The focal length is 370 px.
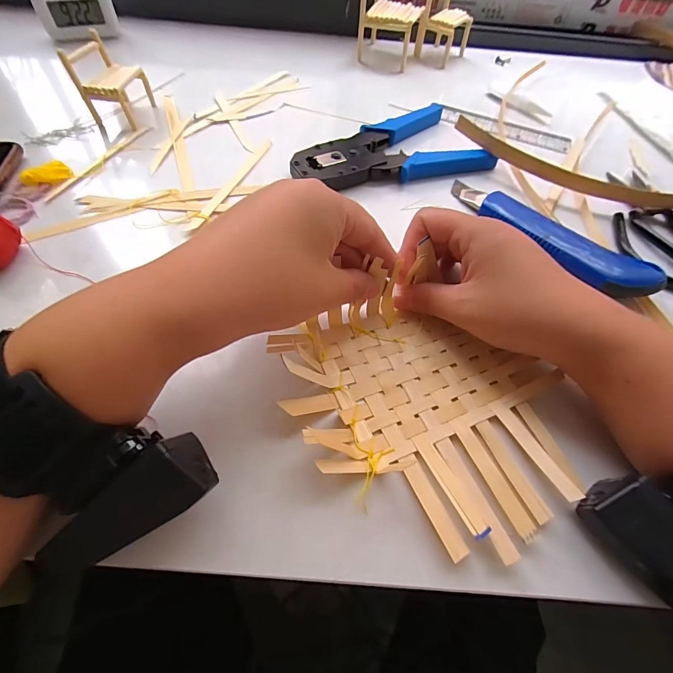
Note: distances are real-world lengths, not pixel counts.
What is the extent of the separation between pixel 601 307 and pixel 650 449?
7.5cm

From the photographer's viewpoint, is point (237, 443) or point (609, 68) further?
point (609, 68)

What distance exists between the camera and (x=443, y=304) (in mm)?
232

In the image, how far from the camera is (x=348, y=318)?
9.88 inches

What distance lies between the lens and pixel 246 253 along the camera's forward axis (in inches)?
6.23

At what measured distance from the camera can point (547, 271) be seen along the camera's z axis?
0.683 feet

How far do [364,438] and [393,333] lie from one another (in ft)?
0.26

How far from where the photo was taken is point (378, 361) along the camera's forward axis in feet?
0.79

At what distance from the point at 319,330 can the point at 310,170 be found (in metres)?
0.16

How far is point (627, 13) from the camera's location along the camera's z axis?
0.51 meters

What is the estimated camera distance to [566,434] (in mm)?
221

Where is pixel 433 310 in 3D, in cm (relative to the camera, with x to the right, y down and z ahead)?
(6.3, -1.7, 24.1)

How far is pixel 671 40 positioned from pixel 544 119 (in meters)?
0.28

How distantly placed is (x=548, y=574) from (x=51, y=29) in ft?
2.35

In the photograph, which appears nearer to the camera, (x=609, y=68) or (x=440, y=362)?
(x=440, y=362)

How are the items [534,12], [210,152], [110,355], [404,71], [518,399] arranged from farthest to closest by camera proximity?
1. [534,12]
2. [404,71]
3. [210,152]
4. [518,399]
5. [110,355]

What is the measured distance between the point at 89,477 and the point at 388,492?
142 millimetres

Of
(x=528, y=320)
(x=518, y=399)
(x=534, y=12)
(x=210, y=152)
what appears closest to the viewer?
(x=528, y=320)

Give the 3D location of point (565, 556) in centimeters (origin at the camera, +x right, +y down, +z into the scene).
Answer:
(11.6, 11.3, 18.9)

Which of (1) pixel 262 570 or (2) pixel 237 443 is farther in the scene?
(2) pixel 237 443

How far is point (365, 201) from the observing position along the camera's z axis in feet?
1.09

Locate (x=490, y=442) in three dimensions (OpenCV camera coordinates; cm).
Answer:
(8.9, 6.1, 21.5)

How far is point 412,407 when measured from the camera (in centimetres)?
22.4
